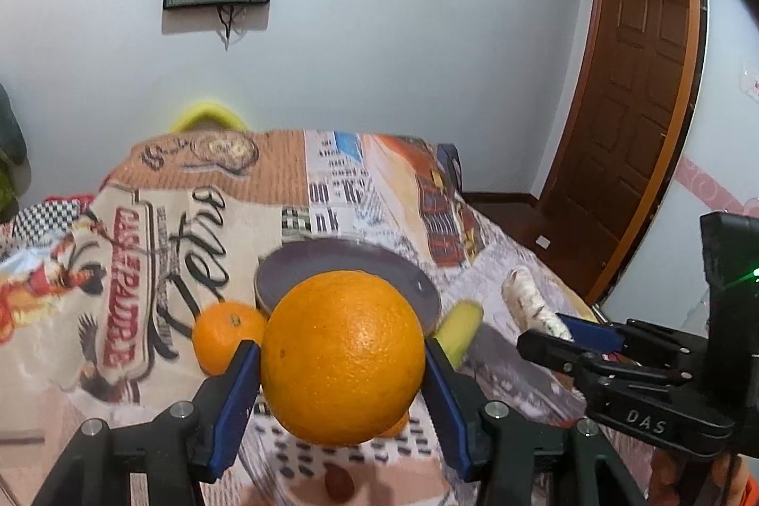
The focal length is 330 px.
object width the large orange at (344, 347):
5.2 centimetres.
straight-line distance the large orange at (344, 347) to the dark plate at (297, 261):
28.8 centimetres.
